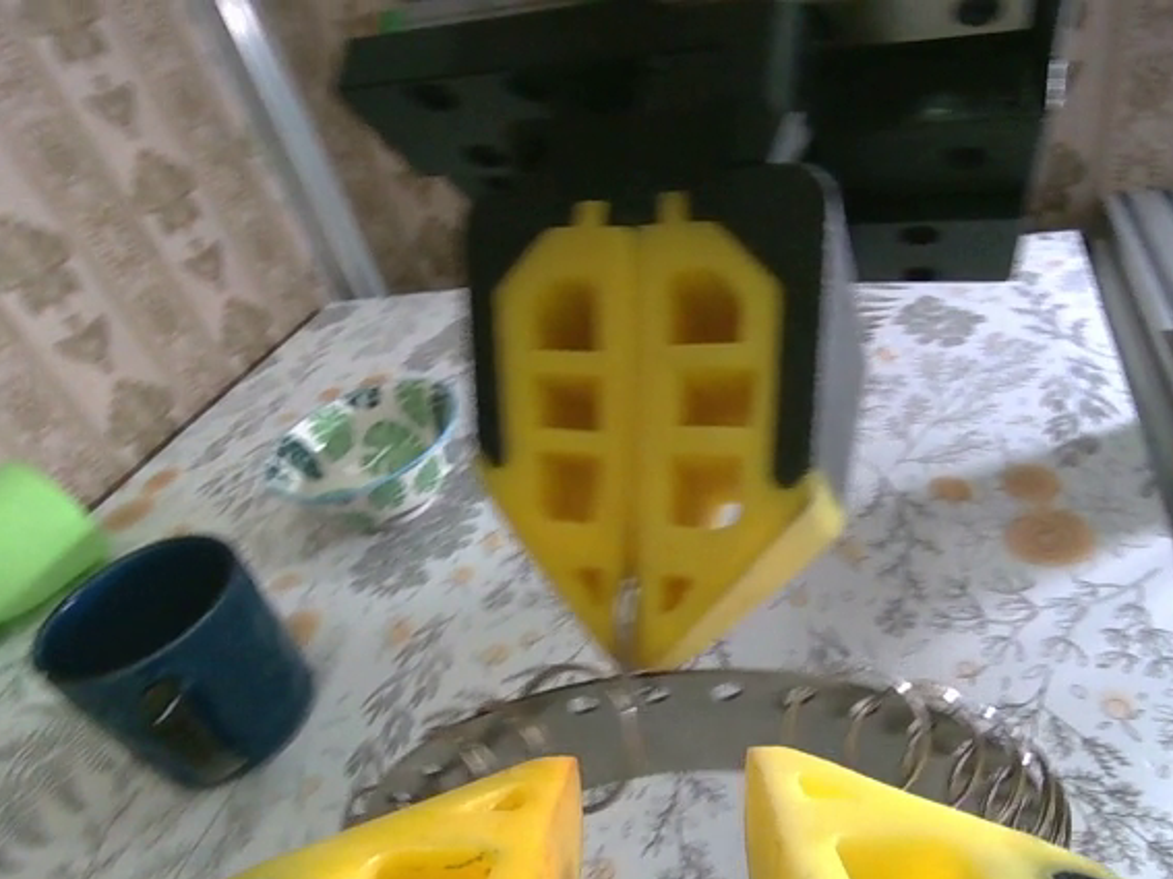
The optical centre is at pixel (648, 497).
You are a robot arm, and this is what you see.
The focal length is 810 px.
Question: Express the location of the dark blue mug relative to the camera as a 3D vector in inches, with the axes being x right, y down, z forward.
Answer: [-7.5, 2.3, 12.5]

